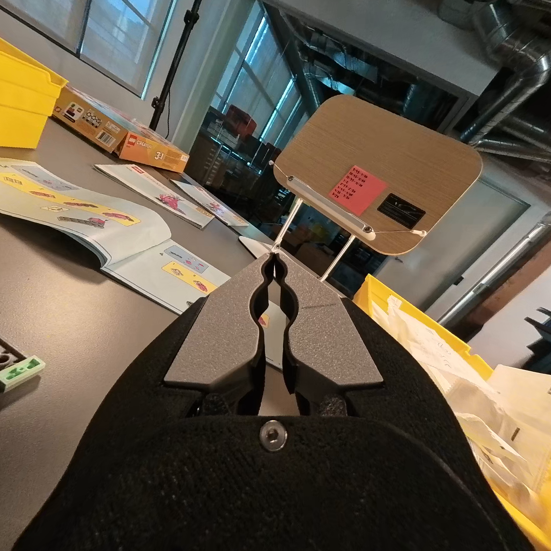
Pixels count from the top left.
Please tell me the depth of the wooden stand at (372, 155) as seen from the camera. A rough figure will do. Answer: 0.5 m or so.
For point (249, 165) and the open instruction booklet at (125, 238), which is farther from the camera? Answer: I think point (249, 165).
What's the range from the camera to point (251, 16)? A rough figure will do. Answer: Close to 3.3 m.
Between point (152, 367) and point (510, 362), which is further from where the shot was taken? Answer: Point (510, 362) lies farther out.
